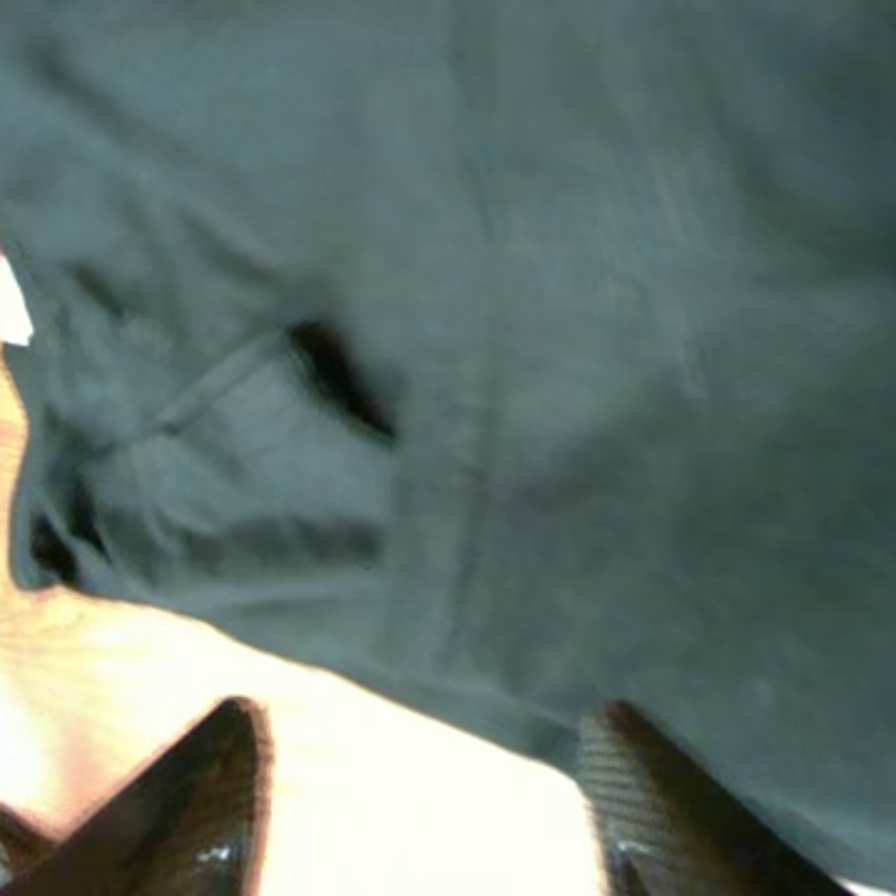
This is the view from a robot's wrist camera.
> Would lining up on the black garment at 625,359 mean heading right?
yes
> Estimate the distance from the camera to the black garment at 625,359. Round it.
about 7 inches
